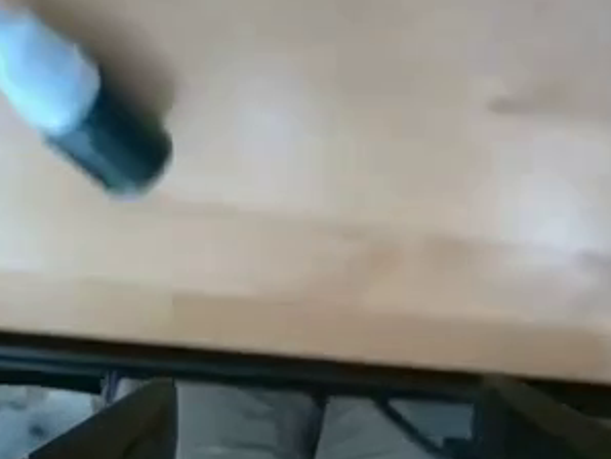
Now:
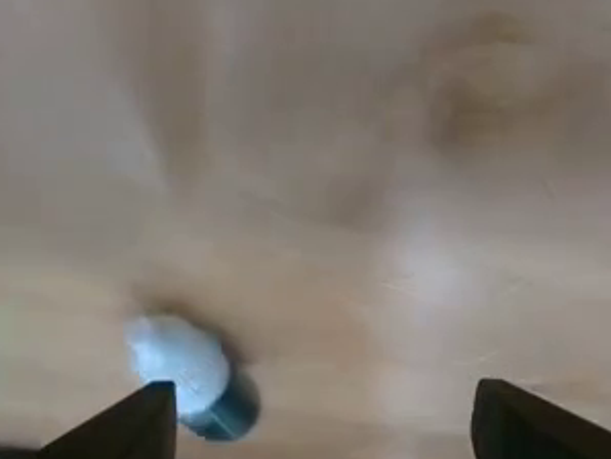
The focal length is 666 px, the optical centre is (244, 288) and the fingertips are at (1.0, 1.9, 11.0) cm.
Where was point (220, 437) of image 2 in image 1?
[112, 183]
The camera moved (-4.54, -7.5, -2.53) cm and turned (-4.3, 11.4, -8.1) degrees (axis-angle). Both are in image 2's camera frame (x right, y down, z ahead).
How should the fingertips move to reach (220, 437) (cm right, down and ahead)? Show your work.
Match in image 1: (112, 183)
Lens distortion: small
Without the rotation = (112, 183) rotated by (4.3, -11.4, 8.1) degrees = (-15, 94)
Shift in y = 94 − 437 = -343 px
Pixels from centre = 94 − 288 = -194 px
Depth = (focal length × move down − pixels from centre × move ahead) ÷ shift = (666 × (-7.5) − (-194) × (-2.53)) ÷ (-343) = (-4995 − 490.82) ÷ (-343) = -5485.82 ÷ (-343) = 16.0 cm
Right of the camera = (x − centre x) × depth ÷ focal length = (220 − 244) × 16.0 ÷ 666 = -0.6 cm
Down from the camera = (y − centre y) × depth ÷ focal length = (437 − 288) × 16.0 ÷ 666 = 3.6 cm
From the fingertips = (right, down, depth) − fingertips = (-0.6, 3.6, 16.0) − (1.0, 1.9, 11.0) = (-1.6, 1.7, 5.0) cm
Would closing now pinch that exact spot? no
